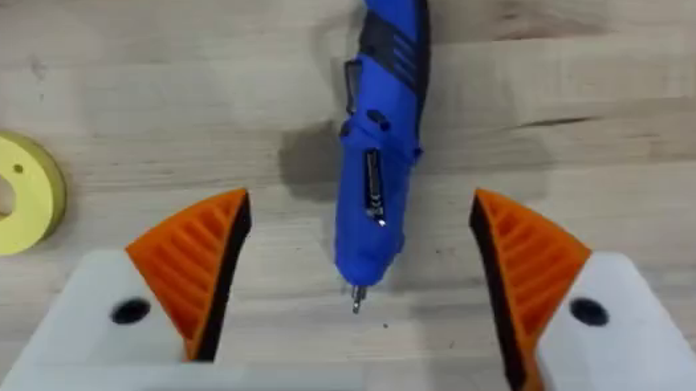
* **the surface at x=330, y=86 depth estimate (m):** 0.343
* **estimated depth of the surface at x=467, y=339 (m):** 0.391
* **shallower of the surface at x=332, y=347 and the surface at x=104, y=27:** surface at x=104, y=27
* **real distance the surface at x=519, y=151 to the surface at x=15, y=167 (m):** 0.361
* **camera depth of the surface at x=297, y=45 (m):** 0.336
